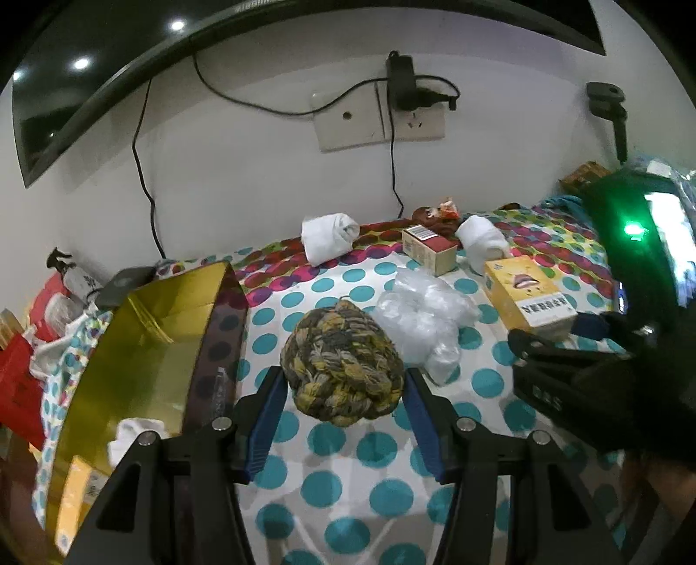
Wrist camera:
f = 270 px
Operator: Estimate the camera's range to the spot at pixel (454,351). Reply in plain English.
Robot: Roughly 155 millimeters from the viewpoint.
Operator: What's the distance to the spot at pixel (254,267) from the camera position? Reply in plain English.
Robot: The depth is 334 millimeters.
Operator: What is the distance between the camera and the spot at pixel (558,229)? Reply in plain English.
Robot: Roughly 289 millimeters from the viewpoint.
